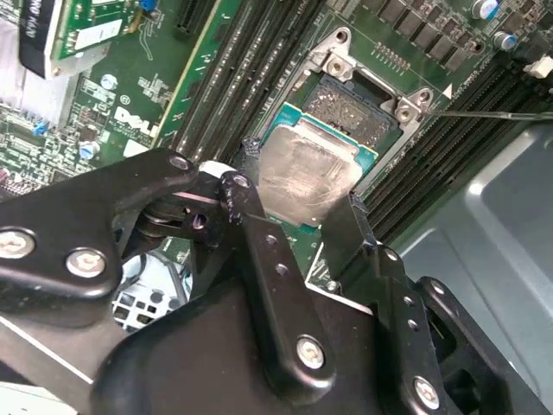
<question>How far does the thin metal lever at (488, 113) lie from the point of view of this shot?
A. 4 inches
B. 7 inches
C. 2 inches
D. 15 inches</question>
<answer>B</answer>
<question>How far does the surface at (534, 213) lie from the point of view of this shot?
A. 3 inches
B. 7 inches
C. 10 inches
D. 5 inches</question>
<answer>B</answer>
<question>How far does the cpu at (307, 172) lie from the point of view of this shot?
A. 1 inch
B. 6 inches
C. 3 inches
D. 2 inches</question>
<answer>B</answer>
